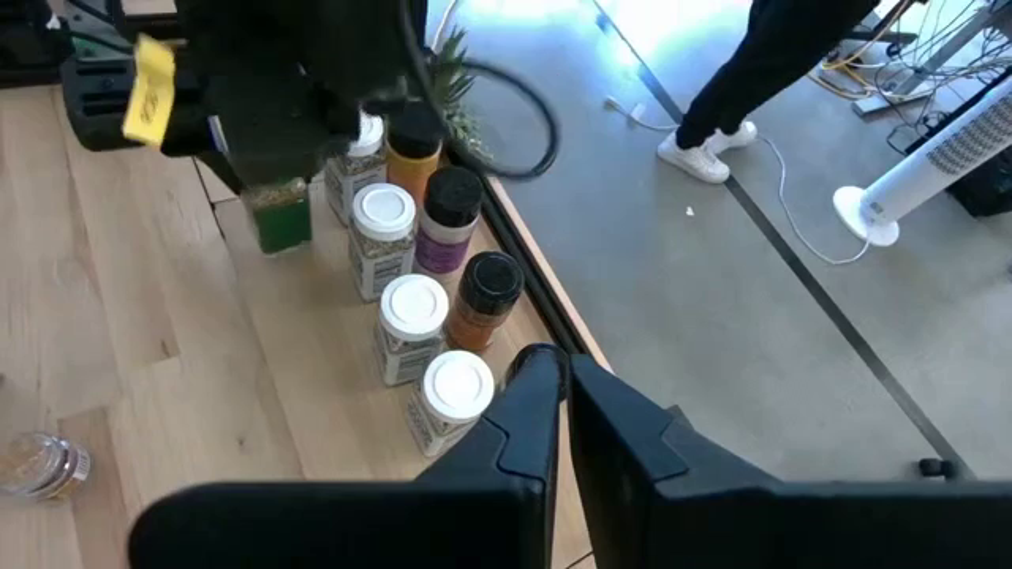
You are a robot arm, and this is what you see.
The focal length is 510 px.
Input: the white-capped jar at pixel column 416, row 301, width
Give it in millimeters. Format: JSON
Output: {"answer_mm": 43}
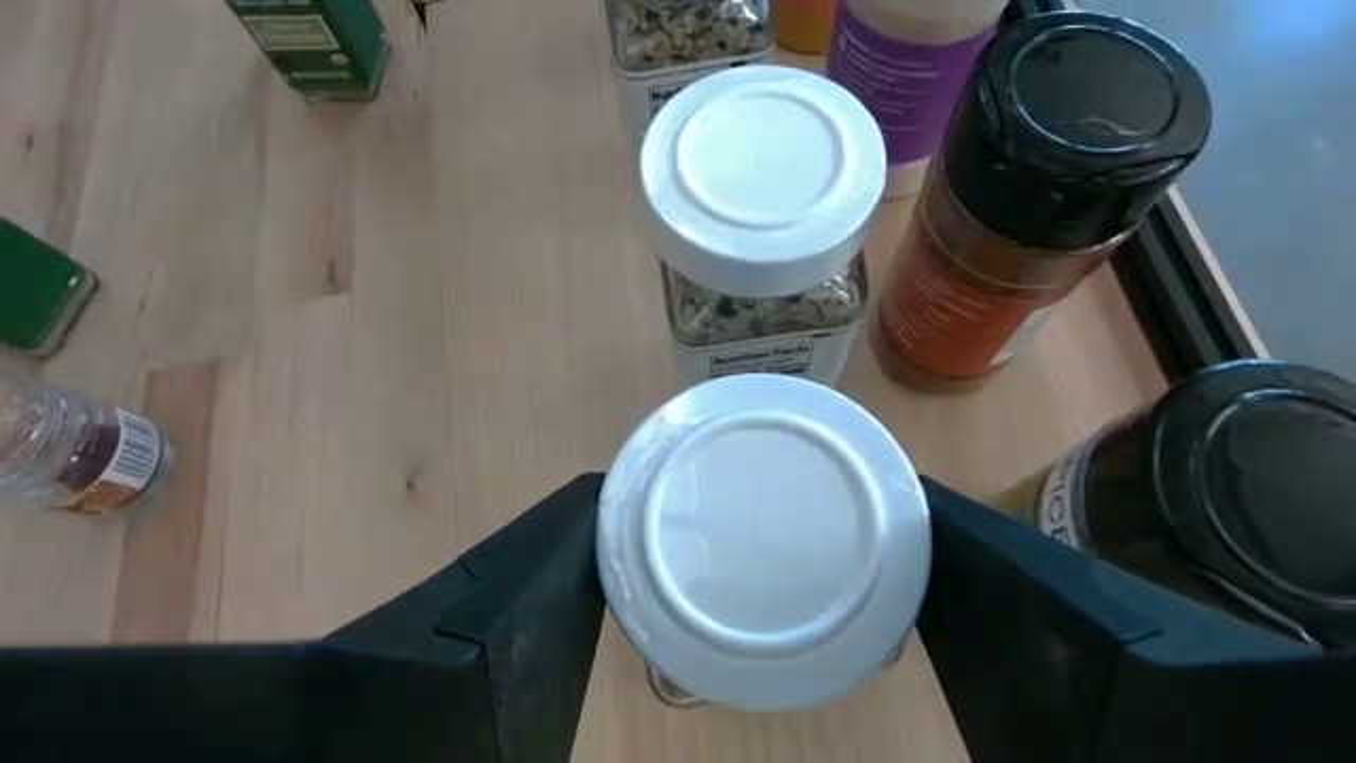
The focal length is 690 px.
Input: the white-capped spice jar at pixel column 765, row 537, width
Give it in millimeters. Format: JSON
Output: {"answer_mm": 43}
